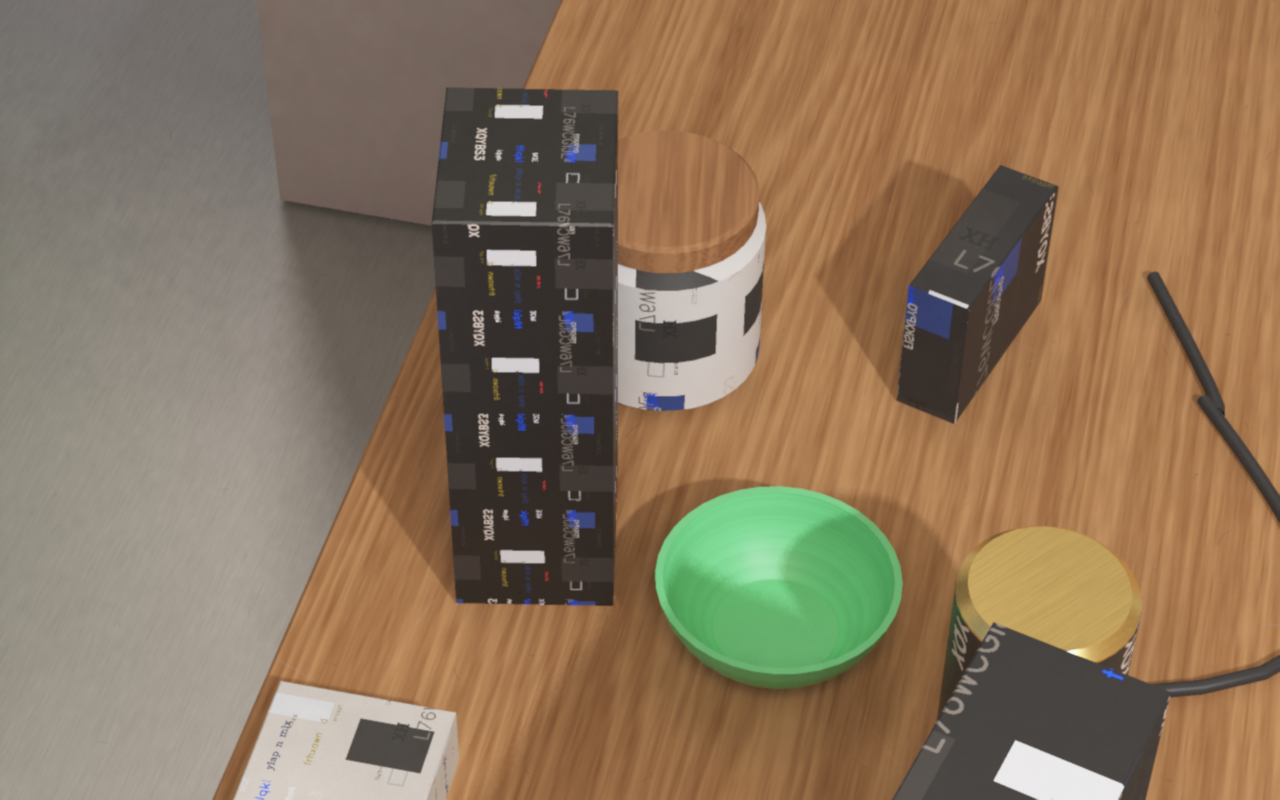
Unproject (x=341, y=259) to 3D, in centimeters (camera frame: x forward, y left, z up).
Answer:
(244.0, 27.0, 12.7)

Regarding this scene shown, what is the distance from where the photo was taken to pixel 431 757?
101.4cm

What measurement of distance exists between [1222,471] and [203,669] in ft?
3.707

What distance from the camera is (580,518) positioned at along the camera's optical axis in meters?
1.068

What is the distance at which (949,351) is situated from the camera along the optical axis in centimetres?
115.3

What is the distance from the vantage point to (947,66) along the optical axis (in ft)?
4.451

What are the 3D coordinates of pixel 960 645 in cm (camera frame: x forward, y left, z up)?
(96.1, -11.4, -8.7)

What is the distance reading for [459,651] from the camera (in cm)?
109.0

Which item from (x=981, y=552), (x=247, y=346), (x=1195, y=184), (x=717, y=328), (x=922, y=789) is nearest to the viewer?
(x=922, y=789)

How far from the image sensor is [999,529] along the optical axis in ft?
3.735

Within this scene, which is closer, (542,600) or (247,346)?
(542,600)

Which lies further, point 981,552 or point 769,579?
point 769,579

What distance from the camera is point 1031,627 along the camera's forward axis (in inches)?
37.11

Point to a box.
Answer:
[529, 341]

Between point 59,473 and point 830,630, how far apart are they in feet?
4.229

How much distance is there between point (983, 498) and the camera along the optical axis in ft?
3.775

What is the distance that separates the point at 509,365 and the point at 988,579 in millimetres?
195

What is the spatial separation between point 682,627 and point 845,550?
88 mm
